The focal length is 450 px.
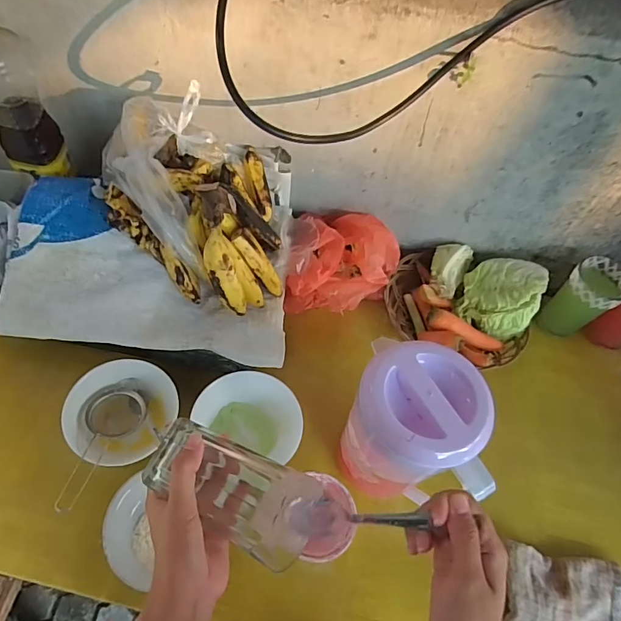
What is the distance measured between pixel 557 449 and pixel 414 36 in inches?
22.09

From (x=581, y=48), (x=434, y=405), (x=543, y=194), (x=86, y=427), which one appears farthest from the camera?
(x=543, y=194)

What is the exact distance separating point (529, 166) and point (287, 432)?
0.477m

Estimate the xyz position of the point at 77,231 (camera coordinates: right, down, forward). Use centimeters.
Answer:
(-30.4, -10.0, 57.0)

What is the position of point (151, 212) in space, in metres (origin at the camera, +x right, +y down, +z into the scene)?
(-0.194, -0.116, 0.541)

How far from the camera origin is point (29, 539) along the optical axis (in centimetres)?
51.1

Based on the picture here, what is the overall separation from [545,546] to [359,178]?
1.869 feet

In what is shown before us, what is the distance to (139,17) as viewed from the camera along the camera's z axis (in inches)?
21.54

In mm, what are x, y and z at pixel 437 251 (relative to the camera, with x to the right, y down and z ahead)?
(205, -93, 762)

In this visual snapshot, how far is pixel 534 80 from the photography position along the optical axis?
536 mm

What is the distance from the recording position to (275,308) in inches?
23.67

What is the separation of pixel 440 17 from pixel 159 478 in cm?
52.7

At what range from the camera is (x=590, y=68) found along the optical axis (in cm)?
51.7

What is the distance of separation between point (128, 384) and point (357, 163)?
1.498 feet

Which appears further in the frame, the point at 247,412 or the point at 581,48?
the point at 247,412

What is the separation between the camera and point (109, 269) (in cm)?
57.2

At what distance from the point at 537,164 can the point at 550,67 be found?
0.428ft

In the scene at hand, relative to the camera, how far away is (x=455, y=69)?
541mm

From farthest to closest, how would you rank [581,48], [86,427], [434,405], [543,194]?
1. [543,194]
2. [86,427]
3. [581,48]
4. [434,405]

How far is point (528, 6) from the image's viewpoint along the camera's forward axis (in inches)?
19.22

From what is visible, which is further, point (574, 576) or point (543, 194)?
point (543, 194)

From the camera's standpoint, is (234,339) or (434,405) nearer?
(434,405)

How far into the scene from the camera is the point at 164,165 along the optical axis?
0.583 m
